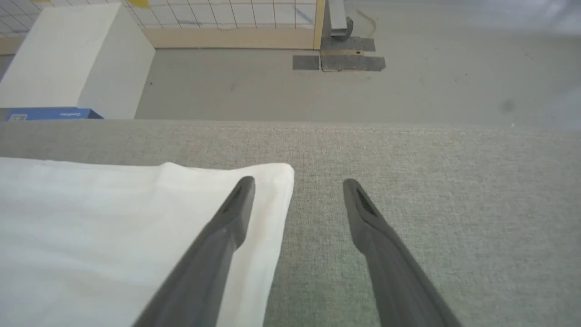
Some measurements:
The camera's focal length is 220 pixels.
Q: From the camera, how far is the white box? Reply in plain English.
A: The white box appears at a camera distance of 446 mm.
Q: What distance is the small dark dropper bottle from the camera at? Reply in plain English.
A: No small dark dropper bottle in view, so I can't say.
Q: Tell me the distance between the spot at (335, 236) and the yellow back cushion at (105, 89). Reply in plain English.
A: I can't answer that: there isn't a yellow back cushion in the photo.
